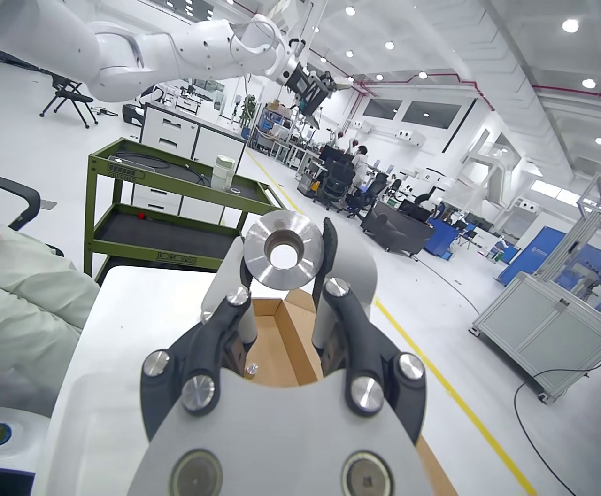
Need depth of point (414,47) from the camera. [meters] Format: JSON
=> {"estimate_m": 4.619}
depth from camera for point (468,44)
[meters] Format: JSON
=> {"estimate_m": 3.603}
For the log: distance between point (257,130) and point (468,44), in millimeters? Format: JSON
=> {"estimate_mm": 4884}
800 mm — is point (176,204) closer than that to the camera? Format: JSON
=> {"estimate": false}
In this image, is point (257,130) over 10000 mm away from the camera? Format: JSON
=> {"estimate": false}
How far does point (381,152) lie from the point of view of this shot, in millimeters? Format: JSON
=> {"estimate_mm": 7512}
